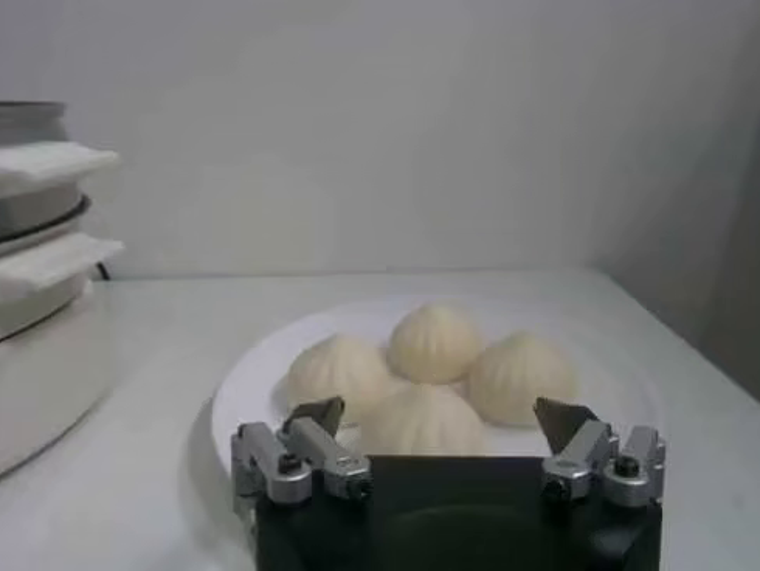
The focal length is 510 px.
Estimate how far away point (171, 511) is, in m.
0.312
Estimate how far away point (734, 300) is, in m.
0.696
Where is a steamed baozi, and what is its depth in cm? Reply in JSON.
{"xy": [436, 342], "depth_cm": 40.3}
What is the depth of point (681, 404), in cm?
43.4
